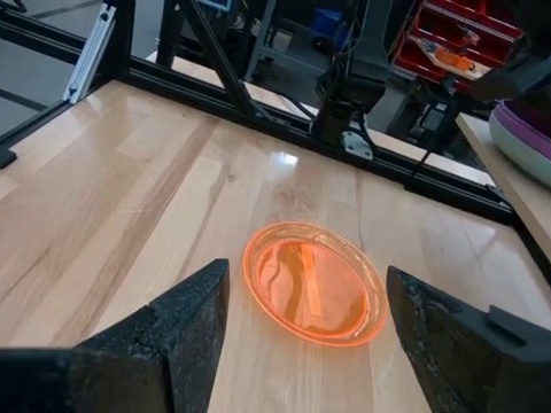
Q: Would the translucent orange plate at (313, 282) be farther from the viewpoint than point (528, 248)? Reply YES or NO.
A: NO
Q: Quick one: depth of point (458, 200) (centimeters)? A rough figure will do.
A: 62 centimeters
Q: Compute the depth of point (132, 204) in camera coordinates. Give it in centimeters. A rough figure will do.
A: 38 centimeters
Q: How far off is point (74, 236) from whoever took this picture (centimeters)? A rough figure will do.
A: 33 centimeters
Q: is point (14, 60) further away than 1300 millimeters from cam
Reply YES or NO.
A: YES
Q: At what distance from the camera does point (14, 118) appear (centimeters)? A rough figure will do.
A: 167 centimeters
